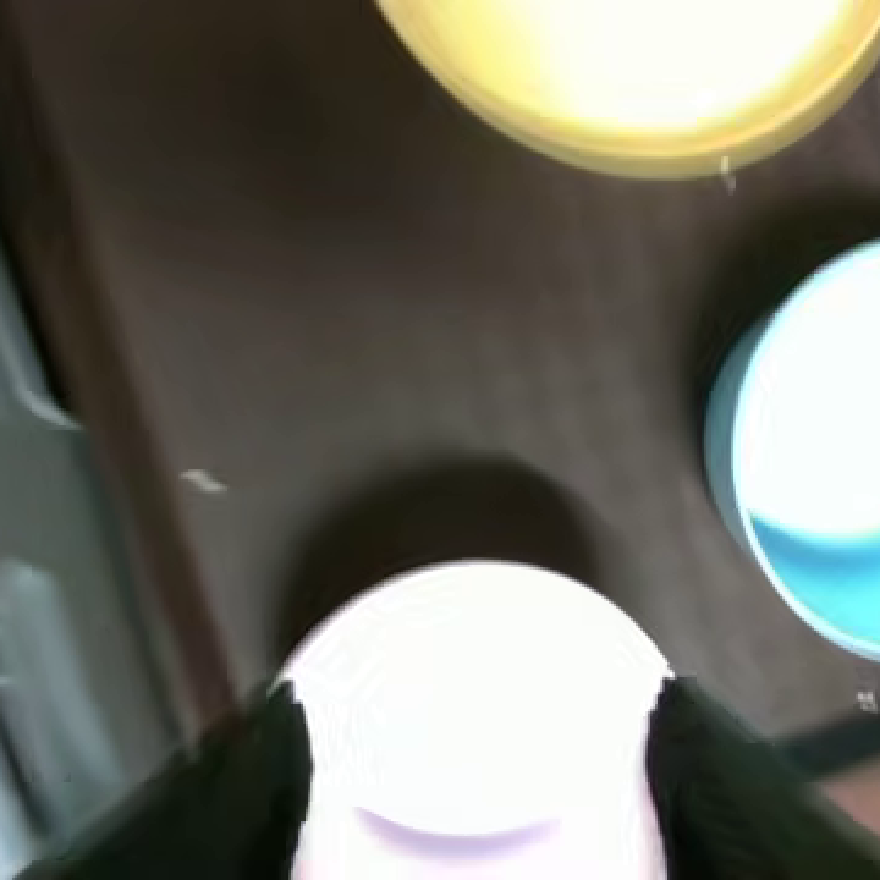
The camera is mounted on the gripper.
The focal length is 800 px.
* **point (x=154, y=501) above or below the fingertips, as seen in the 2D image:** above
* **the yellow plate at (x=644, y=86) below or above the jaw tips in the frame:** above
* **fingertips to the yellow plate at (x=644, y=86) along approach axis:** 20.8 centimetres
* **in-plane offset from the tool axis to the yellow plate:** right: 5.7 centimetres, then up: 6.3 centimetres
